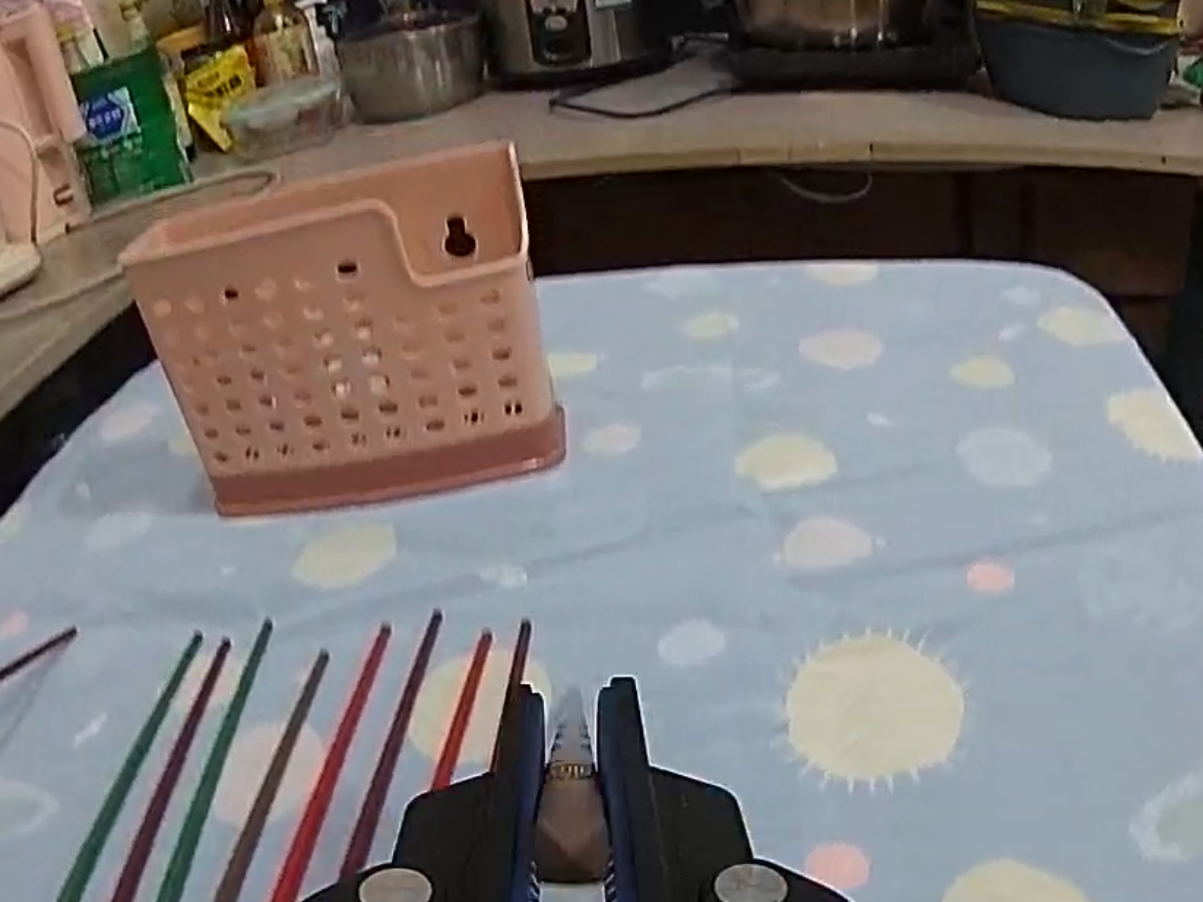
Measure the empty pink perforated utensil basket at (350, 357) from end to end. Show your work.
Real span ≈ 16.1 cm
Edges: (314, 180), (379, 502)
Span in the image = √((379 − 314)² + (502 − 180)²) = 328 px
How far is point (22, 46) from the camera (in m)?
0.70
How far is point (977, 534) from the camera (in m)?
0.34
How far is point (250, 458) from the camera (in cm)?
43.1
